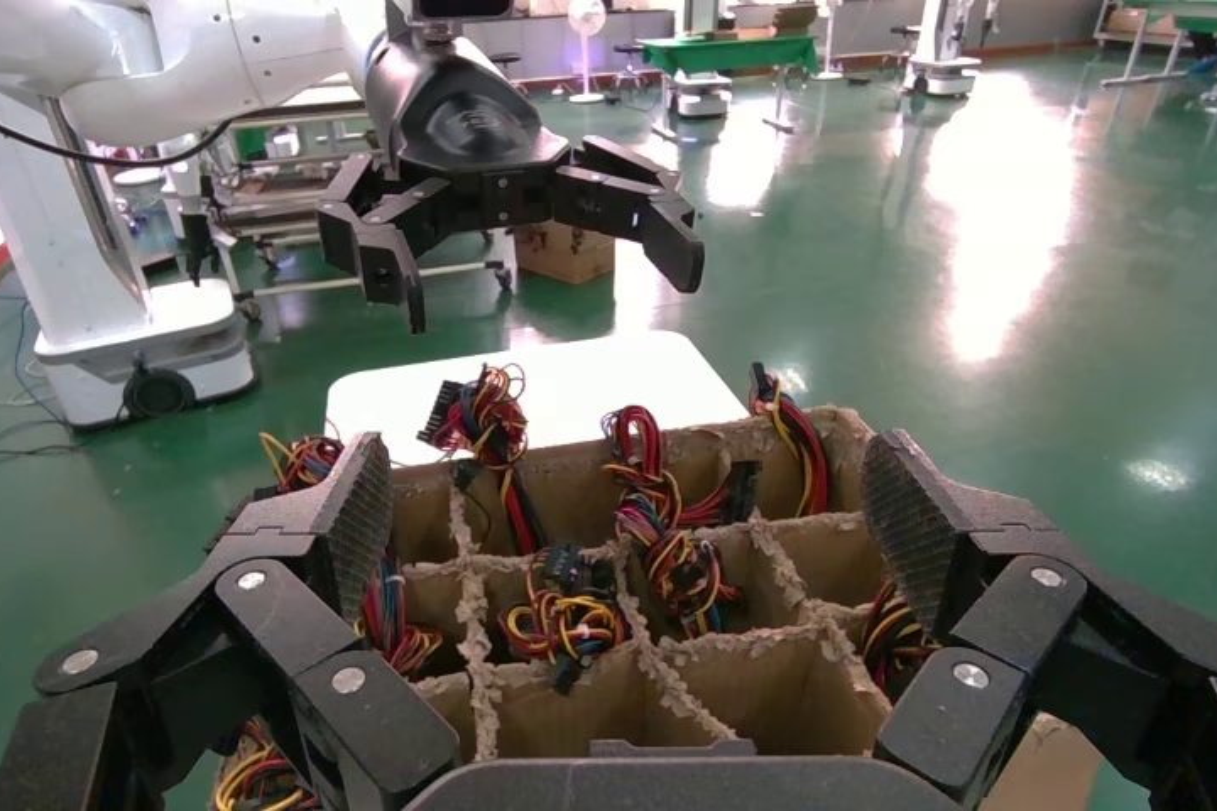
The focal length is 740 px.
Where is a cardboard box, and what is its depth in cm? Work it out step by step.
Pixel: (562, 252)
Edge pixels: (517, 242), (614, 264)
Size in the image = sqrt((614 - 517)**2 + (264 - 242)**2) = 99 px
Actual size ~ 44.2 cm
Distance from the camera = focal length * actual size / size in the image = 740 * 44.2 / 99 = 330.4 cm
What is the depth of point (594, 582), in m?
0.44
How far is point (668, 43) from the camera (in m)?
5.30
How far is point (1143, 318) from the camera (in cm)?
293.1
